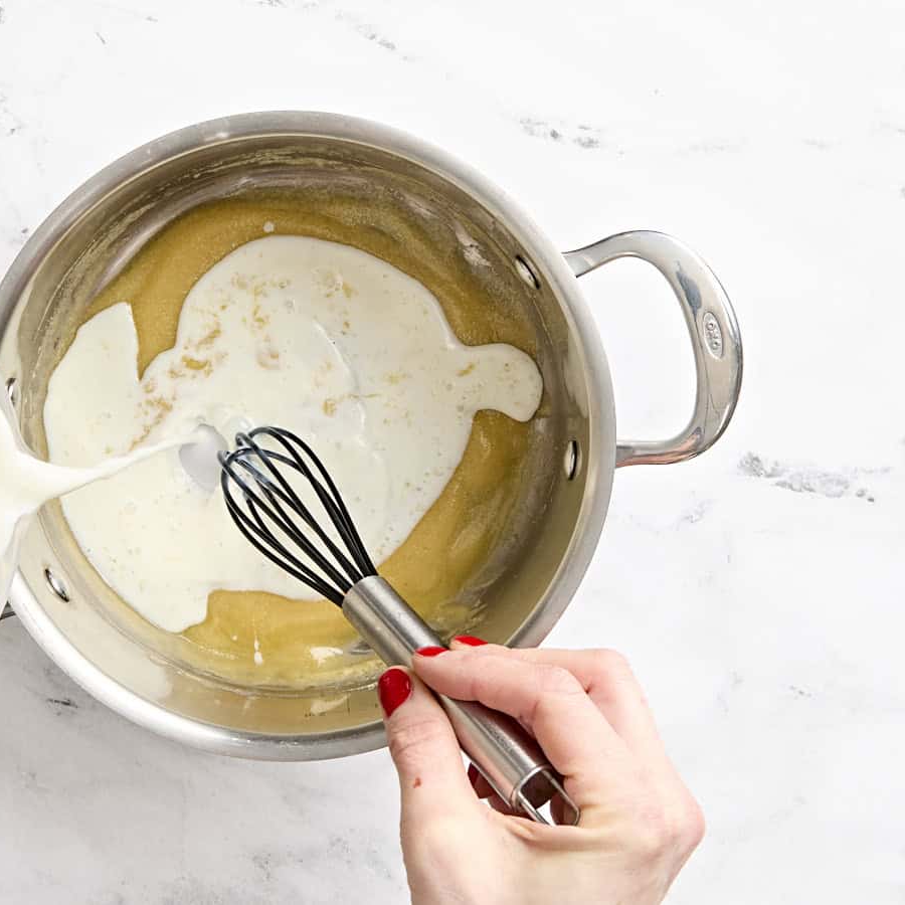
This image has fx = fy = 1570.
Along the viewing direction, how far away is the spot at 818,150?
A. 25.6 inches
B. 36.0 inches
A
Looking at this photo, what's the depth of the whisk wire loop?
A. 26.0 inches
B. 40.5 inches
C. 16.8 inches
D. 62.9 inches
A
Depth estimate for the metal whisk handle at 466,718, please.
A. 43.7 inches
B. 20.3 inches
B
Checking: how far is the spot at 724,214 from my camera right now?
A. 16.9 inches
B. 25.5 inches
C. 38.4 inches
B
What's the depth to the spot at 771,697?
A. 16.6 inches
B. 25.6 inches
B
Depth estimate for the spot at 675,692, please.
A. 13.4 inches
B. 25.4 inches
C. 91.7 inches
D. 48.3 inches
B
